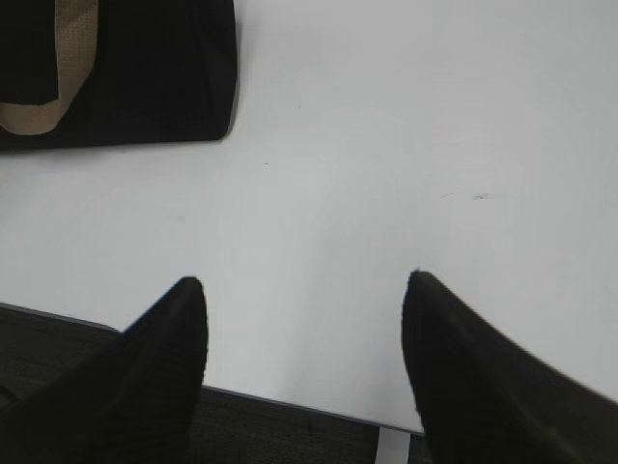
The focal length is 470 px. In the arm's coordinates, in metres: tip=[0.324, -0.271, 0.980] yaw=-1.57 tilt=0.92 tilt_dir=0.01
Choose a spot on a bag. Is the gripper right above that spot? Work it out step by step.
Bag: pixel (144, 77)
Where the gripper would land: (303, 408)
Error right in the picture ≈ -0.119 m
Error up in the picture ≈ 0.229 m
Picture right, in the arm's axes = (cos(yaw), sin(yaw)) = (cos(-1.57), sin(-1.57)) = (0.001, -1.000)
Picture up, in the arm's axes = (-sin(yaw), cos(yaw)) = (1.000, 0.001)
Move = error right · picture right + error up · picture up = -0.119 · (0.001, -1.000) + 0.229 · (1.000, 0.001) = (0.229, 0.119) m
Target = tip + move = (0.324, -0.271) + (0.229, 0.119) = (0.553, -0.152) m
Length of the move = √(0.229² + 0.119²) = 0.258 m
Lined up (within 0.02 m)? 0.258 ≥ 0.02, so no
